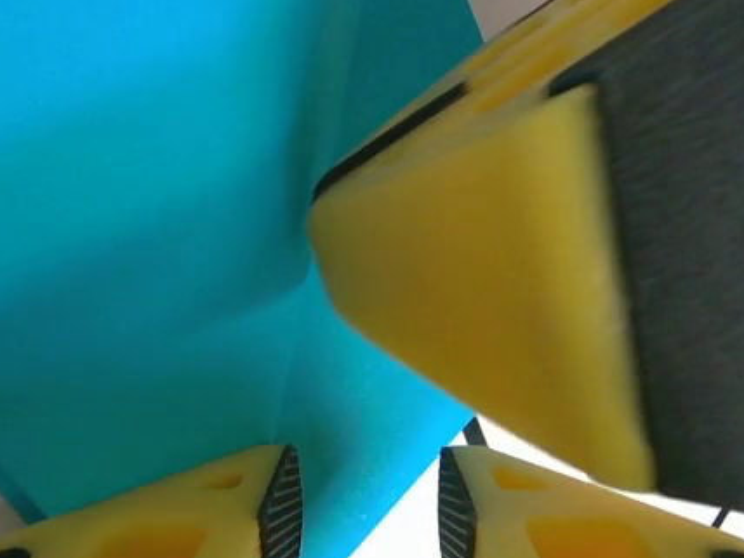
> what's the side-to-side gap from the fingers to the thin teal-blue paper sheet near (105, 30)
left 3.1 cm
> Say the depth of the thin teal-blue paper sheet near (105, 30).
8.0 cm
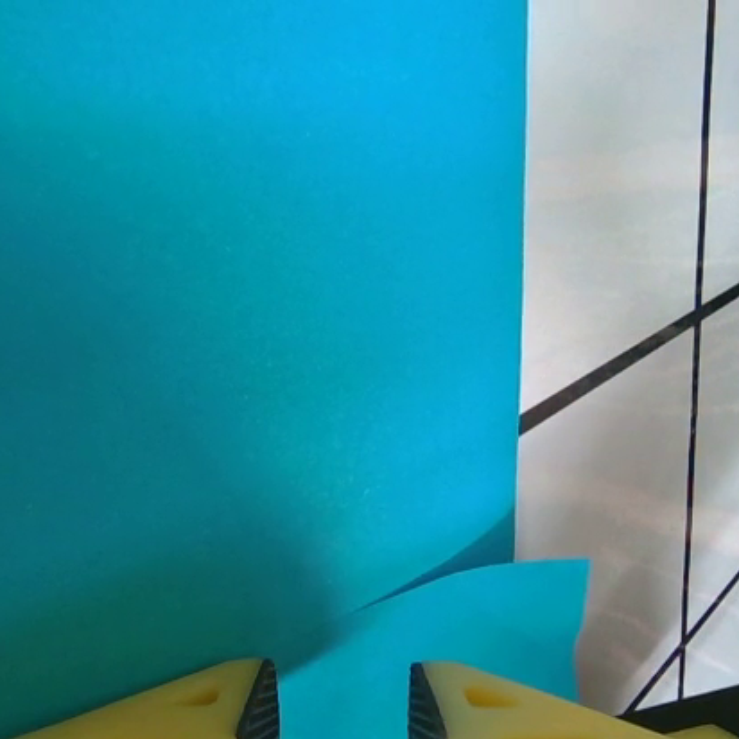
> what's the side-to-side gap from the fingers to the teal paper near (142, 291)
left 2.1 cm
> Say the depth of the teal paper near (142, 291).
7.4 cm
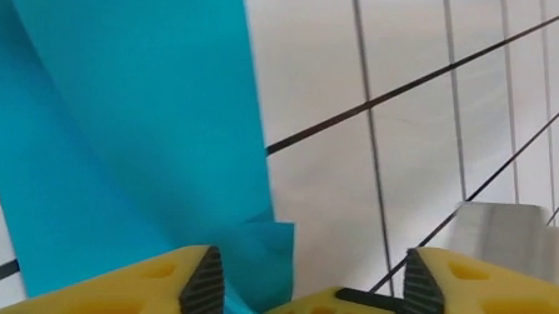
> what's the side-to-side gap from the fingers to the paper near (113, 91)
left 6.4 cm
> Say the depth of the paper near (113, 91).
15.7 cm
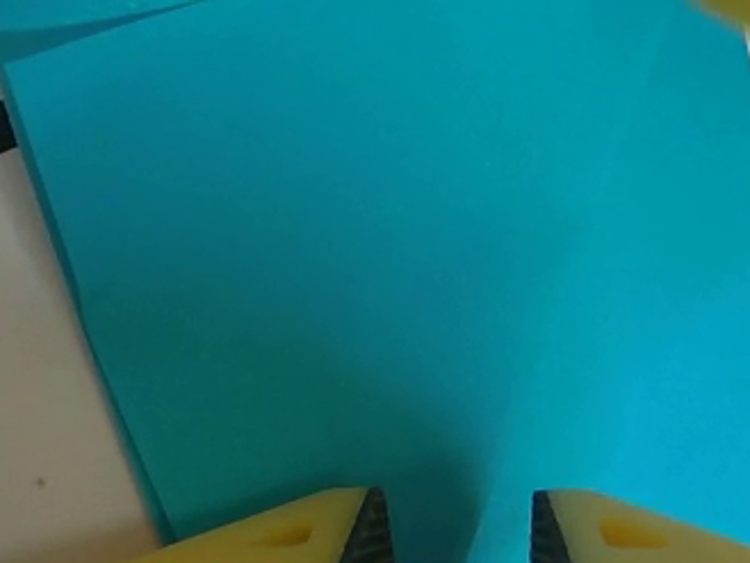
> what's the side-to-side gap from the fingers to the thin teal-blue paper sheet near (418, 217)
left 0.4 cm
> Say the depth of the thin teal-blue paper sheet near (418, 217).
9.8 cm
